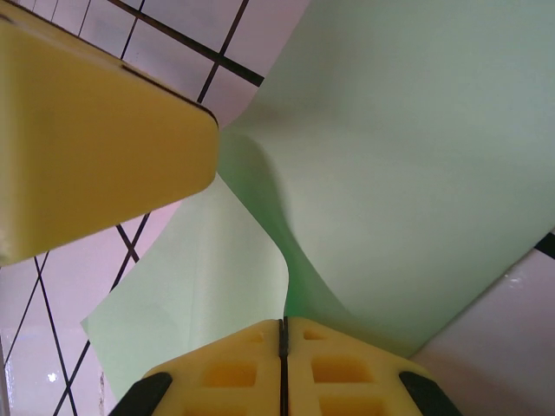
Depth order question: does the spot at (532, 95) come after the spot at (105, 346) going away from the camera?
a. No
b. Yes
a
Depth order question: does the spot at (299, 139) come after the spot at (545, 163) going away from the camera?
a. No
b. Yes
b
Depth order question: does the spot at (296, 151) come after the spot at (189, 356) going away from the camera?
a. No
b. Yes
b
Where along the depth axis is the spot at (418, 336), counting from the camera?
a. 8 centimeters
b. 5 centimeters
a
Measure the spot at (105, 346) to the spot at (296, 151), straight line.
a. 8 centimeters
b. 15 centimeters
b
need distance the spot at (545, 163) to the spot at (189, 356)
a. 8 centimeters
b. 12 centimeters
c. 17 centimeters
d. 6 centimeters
a
